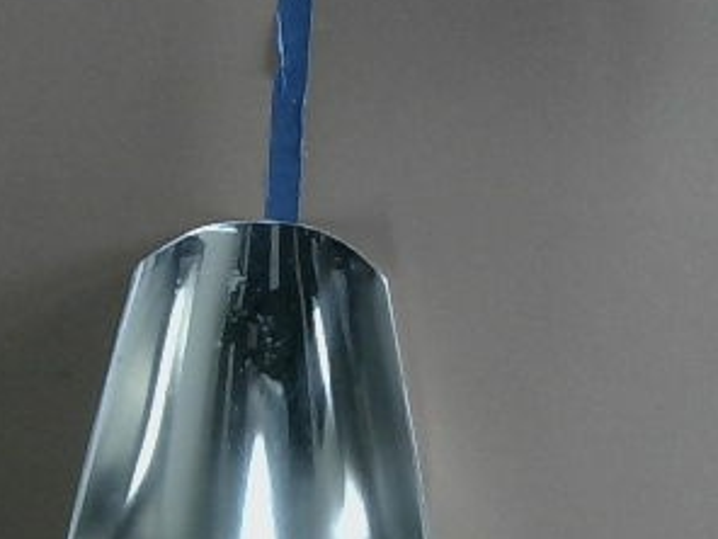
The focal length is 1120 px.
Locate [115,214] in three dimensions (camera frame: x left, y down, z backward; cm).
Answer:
(7.2, -1.6, -33.2)

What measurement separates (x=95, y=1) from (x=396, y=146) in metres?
0.098

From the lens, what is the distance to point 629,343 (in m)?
0.334

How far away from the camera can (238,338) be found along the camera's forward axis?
31.8 centimetres

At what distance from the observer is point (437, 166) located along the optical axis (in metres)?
0.330

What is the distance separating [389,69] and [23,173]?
0.112m

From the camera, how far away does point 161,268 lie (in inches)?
12.51

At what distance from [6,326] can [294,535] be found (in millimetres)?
105

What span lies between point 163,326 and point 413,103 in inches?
3.81

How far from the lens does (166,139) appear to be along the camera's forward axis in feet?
1.082

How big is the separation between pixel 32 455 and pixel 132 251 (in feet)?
0.221

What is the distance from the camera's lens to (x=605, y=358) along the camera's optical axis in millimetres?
334

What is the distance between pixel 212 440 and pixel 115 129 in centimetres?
9.5

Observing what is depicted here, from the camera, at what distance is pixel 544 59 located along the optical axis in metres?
0.328

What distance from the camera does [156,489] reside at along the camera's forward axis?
1.022 feet

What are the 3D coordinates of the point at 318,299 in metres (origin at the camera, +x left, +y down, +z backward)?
(0.011, 0.009, -0.322)

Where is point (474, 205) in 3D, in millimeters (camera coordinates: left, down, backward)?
(-34, -19, -331)

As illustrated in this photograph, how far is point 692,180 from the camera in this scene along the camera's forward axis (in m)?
0.330
